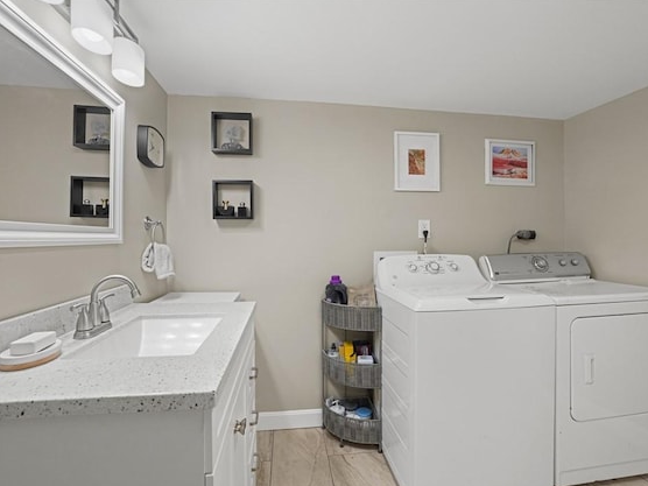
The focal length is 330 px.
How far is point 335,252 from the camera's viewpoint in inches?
88.5

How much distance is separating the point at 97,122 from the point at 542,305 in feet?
6.93

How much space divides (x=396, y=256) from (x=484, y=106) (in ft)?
4.17

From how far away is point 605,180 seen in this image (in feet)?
7.09

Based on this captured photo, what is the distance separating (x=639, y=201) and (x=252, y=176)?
8.02ft

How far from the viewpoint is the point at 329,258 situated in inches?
88.4

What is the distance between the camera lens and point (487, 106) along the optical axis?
2.27 m

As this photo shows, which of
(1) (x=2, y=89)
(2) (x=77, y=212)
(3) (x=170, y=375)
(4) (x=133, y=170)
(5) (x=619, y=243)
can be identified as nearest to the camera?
(3) (x=170, y=375)

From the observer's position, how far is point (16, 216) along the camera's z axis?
0.95m

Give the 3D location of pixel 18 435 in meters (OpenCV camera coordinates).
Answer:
(-0.60, 0.38, 0.66)

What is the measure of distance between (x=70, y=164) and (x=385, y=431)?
197 cm

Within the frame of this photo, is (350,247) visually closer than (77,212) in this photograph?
No

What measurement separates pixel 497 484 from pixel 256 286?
5.45 feet

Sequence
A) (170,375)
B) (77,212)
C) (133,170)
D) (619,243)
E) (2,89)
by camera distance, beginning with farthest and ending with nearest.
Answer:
1. (619,243)
2. (133,170)
3. (77,212)
4. (2,89)
5. (170,375)

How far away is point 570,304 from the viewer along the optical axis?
157 cm

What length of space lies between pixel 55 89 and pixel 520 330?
2070 mm

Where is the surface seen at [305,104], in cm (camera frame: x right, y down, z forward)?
(-12, -94, 223)

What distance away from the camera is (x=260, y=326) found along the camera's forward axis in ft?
7.20

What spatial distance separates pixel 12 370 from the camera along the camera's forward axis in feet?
2.66

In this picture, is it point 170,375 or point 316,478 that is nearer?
point 170,375

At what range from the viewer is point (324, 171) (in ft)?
7.36

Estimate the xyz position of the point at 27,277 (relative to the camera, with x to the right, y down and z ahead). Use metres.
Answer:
(-0.88, 0.10, 1.00)

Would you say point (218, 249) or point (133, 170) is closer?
point (133, 170)
